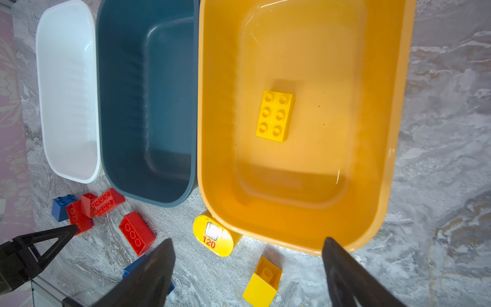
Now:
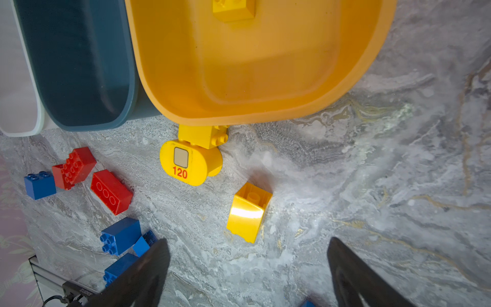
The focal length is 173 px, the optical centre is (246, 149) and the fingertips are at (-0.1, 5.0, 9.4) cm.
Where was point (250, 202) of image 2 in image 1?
[266, 281]
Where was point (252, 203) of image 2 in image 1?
[267, 283]
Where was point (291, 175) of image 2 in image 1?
[299, 260]
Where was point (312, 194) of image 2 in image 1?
[315, 279]
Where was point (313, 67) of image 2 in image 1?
[325, 189]
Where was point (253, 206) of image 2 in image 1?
[267, 286]
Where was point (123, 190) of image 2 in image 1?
[148, 233]
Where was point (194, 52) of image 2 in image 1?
[233, 148]
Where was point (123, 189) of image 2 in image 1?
[147, 232]
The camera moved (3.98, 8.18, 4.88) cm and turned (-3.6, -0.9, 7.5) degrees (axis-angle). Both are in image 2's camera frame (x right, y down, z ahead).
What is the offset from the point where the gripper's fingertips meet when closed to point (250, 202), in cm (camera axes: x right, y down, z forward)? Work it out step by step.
In image 1: (266, 281)
Lens distortion: small, but non-square pixels can throw off triangulation
Depth by eye ≈ 16.1 cm
Right of the camera ≈ 0.4 cm
Down from the camera ≈ 4.6 cm
Offset = (right, down, depth) - fingertips = (0.4, 4.6, 16.1) - (-0.1, 5.0, 9.4) = (0.5, -0.4, 6.7) cm
Between the fingers? no
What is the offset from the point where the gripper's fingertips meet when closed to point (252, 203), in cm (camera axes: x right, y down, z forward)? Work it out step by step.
In image 1: (267, 283)
Lens distortion: small, but non-square pixels can throw off triangulation
Depth by eye ≈ 16.0 cm
Right of the camera ≈ 0.5 cm
Down from the camera ≈ 4.7 cm
Offset = (right, down, depth) - fingertips = (0.5, 4.7, 16.0) - (-0.1, 5.0, 9.4) = (0.6, -0.3, 6.6) cm
Between the fingers? no
